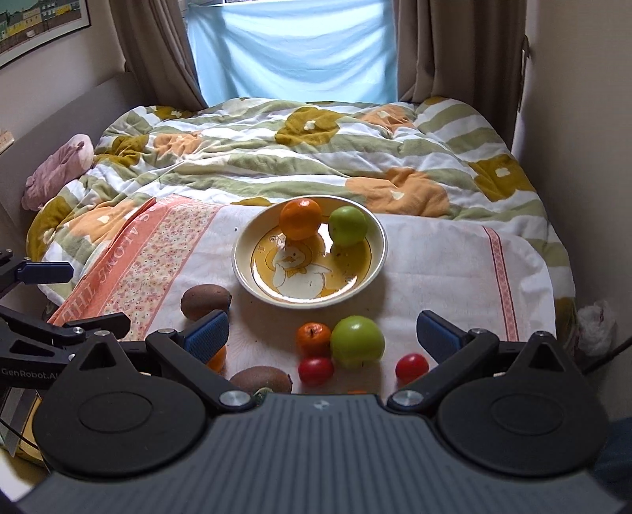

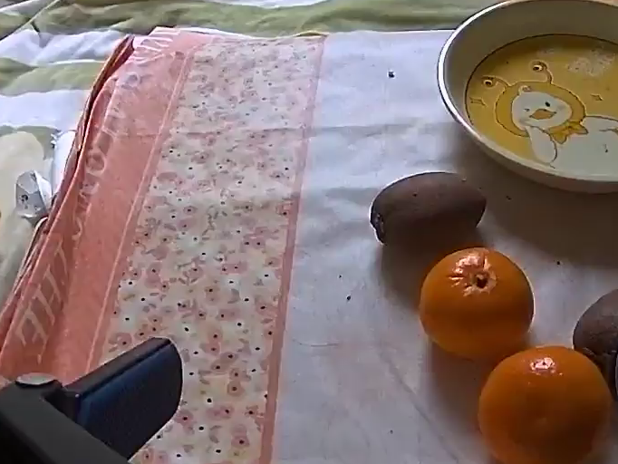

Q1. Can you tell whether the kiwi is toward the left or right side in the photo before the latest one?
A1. left

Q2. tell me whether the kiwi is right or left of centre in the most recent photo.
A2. right

